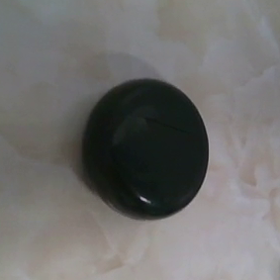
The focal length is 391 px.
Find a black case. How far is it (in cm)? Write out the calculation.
Position in the image: (145, 148)
Endpoints: (127, 214), (165, 82)
Span in pixels = sqrt((165 - 127)^2 + (214 - 82)^2) = 137 px
Physical span: about 4.7 cm
Depth = focal length * physical span / span in pixels = 391 * 4.7 / 137 = 13.4 cm
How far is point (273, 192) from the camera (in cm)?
20.2
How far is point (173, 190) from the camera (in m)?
0.133
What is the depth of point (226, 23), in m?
0.181
